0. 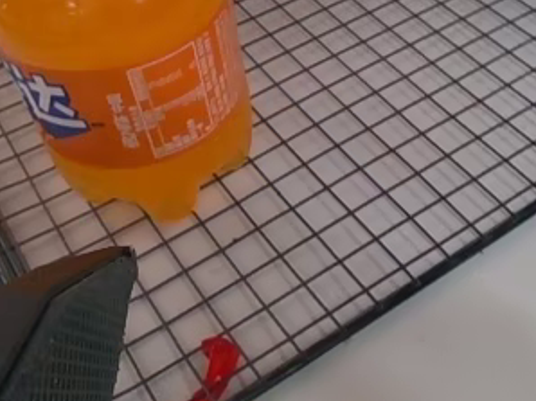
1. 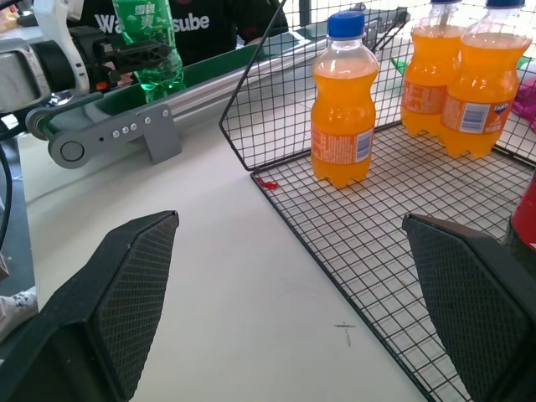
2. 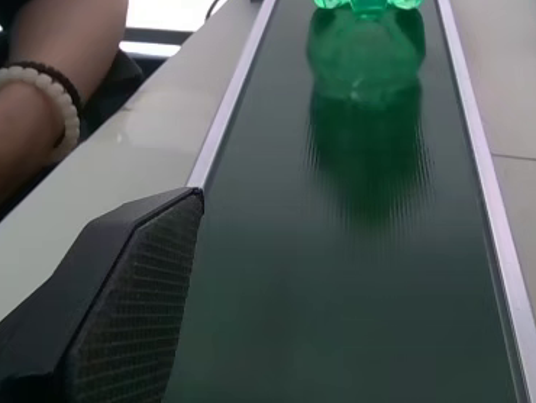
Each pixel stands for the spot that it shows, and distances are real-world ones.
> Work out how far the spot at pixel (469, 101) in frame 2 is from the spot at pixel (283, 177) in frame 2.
~0.081 m
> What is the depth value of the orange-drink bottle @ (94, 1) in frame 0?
~0.163 m
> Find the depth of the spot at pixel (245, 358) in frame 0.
~0.189 m
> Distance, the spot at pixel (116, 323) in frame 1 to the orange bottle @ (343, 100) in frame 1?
~0.272 m
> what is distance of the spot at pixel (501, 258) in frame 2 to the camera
~0.145 m
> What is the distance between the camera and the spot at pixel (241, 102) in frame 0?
~0.213 m
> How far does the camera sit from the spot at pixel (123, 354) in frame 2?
~0.072 m
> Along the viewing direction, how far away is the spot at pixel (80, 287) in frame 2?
~0.070 m
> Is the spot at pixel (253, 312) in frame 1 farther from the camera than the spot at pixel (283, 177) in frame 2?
yes
